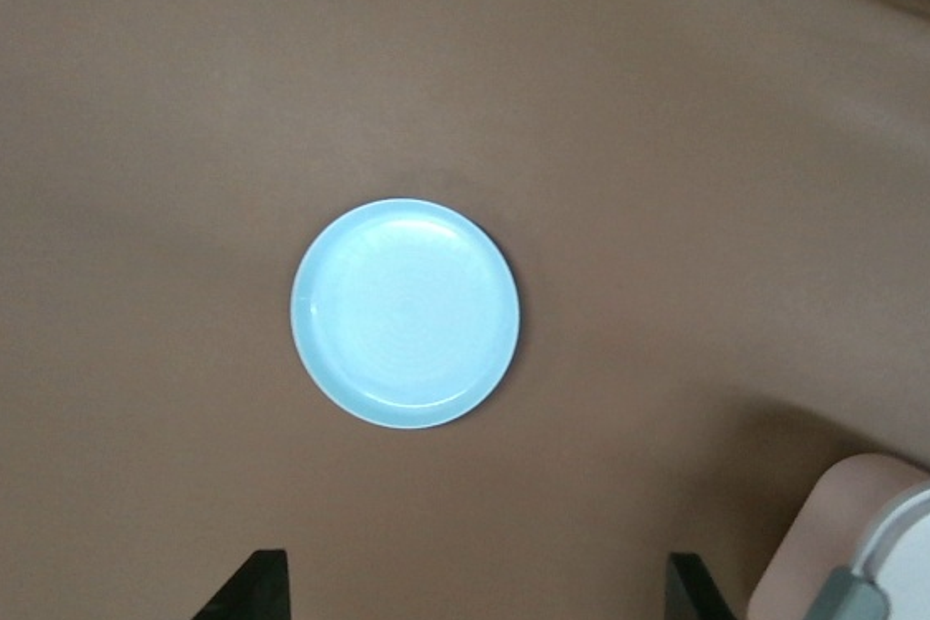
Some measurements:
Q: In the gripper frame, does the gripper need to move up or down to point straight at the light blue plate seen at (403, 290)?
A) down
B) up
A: B)
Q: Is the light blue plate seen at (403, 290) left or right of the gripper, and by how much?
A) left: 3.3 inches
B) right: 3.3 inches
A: A)
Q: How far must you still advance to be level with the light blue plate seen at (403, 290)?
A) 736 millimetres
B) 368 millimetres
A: B)
